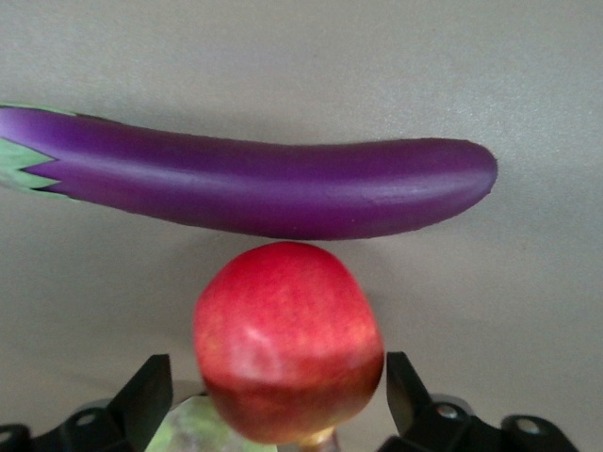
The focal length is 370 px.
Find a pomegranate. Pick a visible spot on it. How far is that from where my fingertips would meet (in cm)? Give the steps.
Where the fingertips would meet: pixel (279, 360), depth ≈ 16.4 cm
Pomegranate: pixel (287, 339), depth ≈ 12.4 cm
Ahead = object depth − fingertip depth = 12.4 − 16.4 = -4.0 cm
Right of the fingertips ≈ 0.5 cm
Down from the fingertips ≈ -2.2 cm
Straight-line distance = √(ahead² + right² + down²) = √((-4.0)² + 0.5² + (-2.2)²) = 4.6 cm
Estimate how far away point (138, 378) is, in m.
0.128
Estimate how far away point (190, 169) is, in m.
0.147
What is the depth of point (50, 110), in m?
0.166
